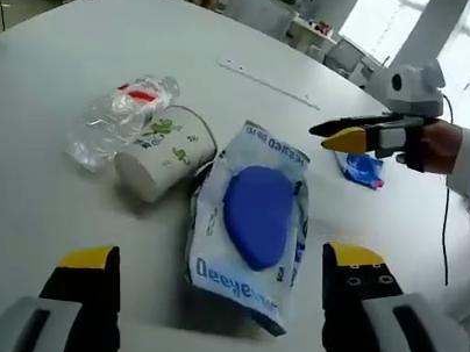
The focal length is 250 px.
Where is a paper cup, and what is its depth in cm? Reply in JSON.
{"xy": [176, 143], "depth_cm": 21.1}
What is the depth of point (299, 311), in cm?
18.7
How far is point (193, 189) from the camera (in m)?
0.253
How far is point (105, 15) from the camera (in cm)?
51.6
